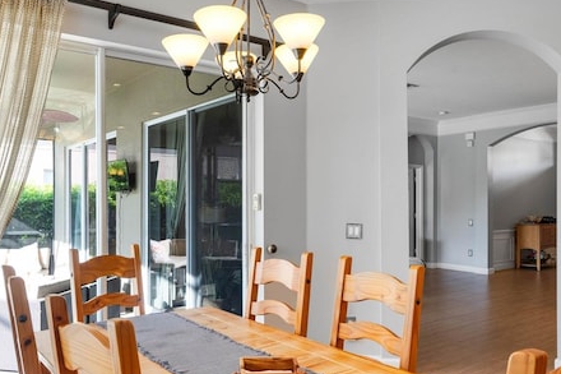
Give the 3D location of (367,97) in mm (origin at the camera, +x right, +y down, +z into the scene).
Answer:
(660, -679, 3746)

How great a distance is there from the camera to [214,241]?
3.61 m

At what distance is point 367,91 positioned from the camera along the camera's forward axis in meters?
3.75

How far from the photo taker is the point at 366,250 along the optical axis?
3706 millimetres

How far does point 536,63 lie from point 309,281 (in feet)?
15.2

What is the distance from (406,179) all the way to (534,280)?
5702 mm

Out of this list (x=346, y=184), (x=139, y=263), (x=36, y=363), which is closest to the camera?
(x=36, y=363)

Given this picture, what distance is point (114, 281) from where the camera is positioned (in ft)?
10.1

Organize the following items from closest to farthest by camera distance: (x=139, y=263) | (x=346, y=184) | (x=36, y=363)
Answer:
(x=36, y=363)
(x=139, y=263)
(x=346, y=184)

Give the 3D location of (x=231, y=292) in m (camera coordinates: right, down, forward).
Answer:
(-0.38, 0.81, 3.62)

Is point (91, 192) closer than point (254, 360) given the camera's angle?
No

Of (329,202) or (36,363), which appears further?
(329,202)

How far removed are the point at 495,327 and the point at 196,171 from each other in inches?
140

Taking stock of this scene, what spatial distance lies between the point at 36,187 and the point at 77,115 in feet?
1.62

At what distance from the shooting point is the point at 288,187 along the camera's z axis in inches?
145

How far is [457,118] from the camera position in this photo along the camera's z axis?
29.0 feet

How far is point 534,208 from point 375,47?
26.0 feet

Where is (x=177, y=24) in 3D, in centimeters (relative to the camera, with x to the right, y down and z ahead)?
(-67, -104, 308)

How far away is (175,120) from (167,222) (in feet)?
2.45

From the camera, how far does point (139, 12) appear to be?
9.47ft

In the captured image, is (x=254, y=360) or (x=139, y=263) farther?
(x=139, y=263)

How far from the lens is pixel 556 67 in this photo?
12.5 feet

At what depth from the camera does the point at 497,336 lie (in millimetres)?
4707
